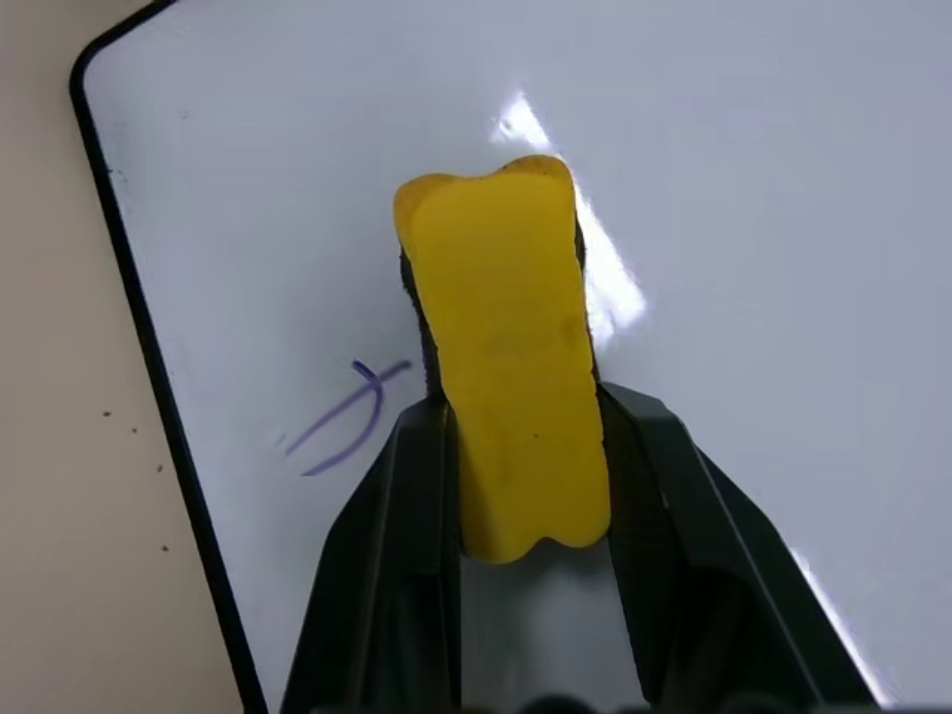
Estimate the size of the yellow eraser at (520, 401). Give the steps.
Real size ≈ 5.6 cm
Endpoints: (479, 178), (546, 536)
Size in the image = √((546 - 479)² + (536 - 178)²) = 364 px
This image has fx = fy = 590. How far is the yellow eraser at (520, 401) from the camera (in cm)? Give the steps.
Depth = focal length · real size / size in the image = 590 · 5.6 / 364 = 9.1 cm
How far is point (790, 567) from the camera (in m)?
0.06
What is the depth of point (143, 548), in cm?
12.8
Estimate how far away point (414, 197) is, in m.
0.09
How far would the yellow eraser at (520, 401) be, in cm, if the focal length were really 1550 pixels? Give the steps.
Depth = focal length · real size / size in the image = 1550 · 5.6 / 364 = 23.8 cm
